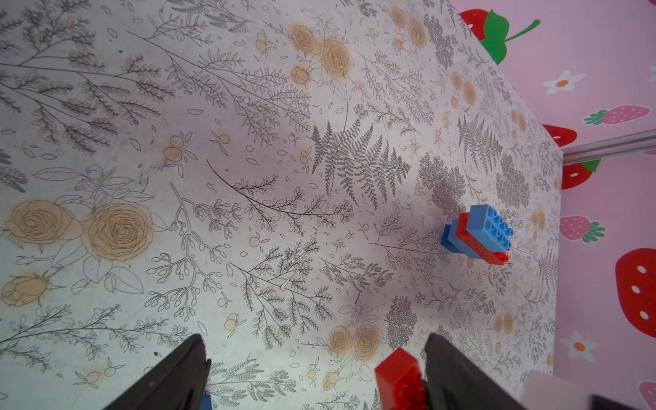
### How far is the point at (x=204, y=39) from where the picture was taken? (Unit: centimeters) Reply in plain English.
The range from the camera to the point at (x=204, y=39) is 19.4 cm.

### camera to the point at (x=425, y=36) distance pls
(Unit: centimeters) Reply in plain English.
The estimated depth of the point at (x=425, y=36) from the camera is 35.6 cm.

### Need depth of the point at (x=307, y=150) from the camera. (Unit: centimeters) Reply in plain English.
Relative to the camera, the point at (x=307, y=150) sits at a depth of 24.2 cm.

### How far is the point at (x=462, y=149) to the point at (x=425, y=36)? (Unit: centimeters) Reply in plain English.
Taking depth into account, the point at (x=462, y=149) and the point at (x=425, y=36) are 17.9 cm apart.

### Please identify which of the point at (x=113, y=324) and the point at (x=462, y=149) is nearest the camera. Reply in plain English.
Comparing how far the point at (x=113, y=324) and the point at (x=462, y=149) are from the camera, the nearer is the point at (x=113, y=324).

### Work out how far the point at (x=91, y=158) is from the camera's viewpoint. (Unit: centimeters) Reply in plain English.
The image puts the point at (x=91, y=158) at a depth of 15.6 cm.

### How far does the camera sit from the point at (x=130, y=306)? (Unit: centimeters) Reply in plain English.
The camera's distance to the point at (x=130, y=306) comes out to 16.1 cm.

